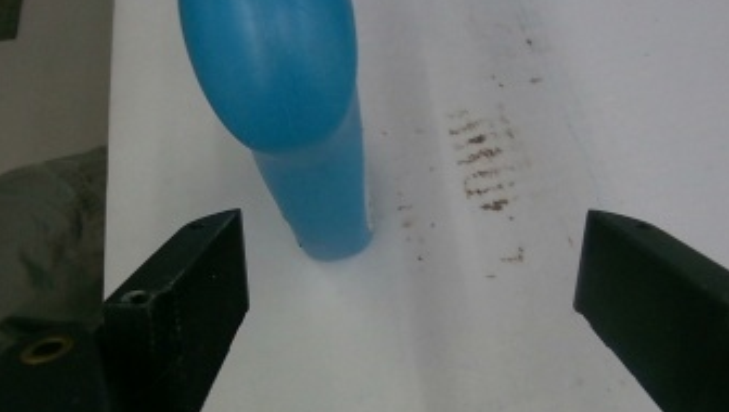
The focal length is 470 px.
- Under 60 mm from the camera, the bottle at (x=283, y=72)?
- nope
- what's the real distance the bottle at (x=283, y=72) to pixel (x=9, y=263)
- 36.4 cm
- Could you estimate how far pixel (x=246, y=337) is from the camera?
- 26.4 cm
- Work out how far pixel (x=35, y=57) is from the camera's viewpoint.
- 121.2 cm
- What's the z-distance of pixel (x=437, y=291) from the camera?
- 26.7 cm
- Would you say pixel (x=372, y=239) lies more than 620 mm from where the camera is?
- nope
